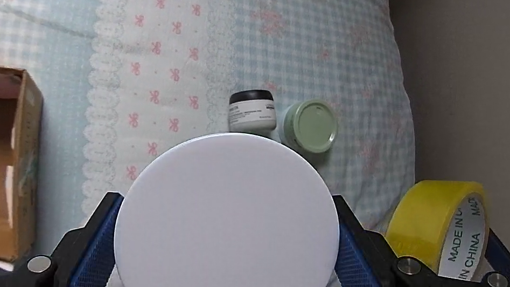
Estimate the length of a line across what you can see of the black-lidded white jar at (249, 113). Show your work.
Actual span ≈ 5.6 cm
Edge pixels: (228, 113), (276, 113)
Apparent span = 276 - 228 = 48 px
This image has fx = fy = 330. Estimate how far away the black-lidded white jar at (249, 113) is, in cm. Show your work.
Depth = focal length · actual span / apparent span = 330 · 5.6 / 48 = 38.5 cm
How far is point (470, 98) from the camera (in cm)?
54.5
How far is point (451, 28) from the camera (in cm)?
59.2
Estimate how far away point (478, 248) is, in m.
0.185
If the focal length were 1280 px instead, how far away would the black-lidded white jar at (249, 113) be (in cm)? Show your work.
Depth = focal length · actual span / apparent span = 1280 · 5.6 / 48 = 149.3 cm
